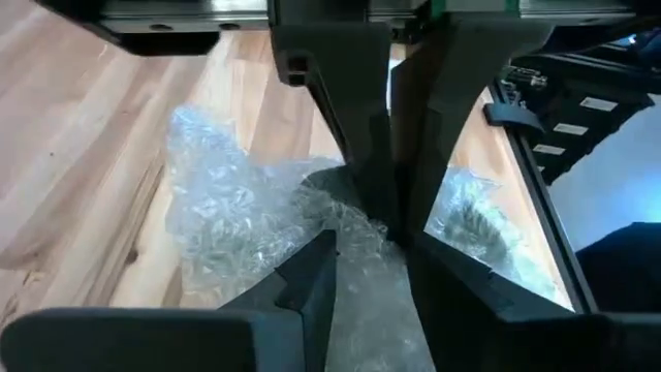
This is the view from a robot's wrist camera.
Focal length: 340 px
(1) Tell me the sideways offset of the bubble wrap at (269, 223) relative to the end effector. A rough figure will do.
Solution: Left by 4 cm.
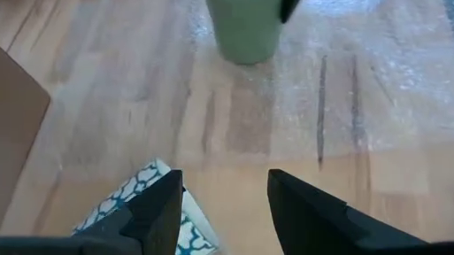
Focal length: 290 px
(2) Tell me the sideways offset of the plain green mug at (245, 19) relative to the end effector. A rough figure will do.
Solution: Right by 4 cm.
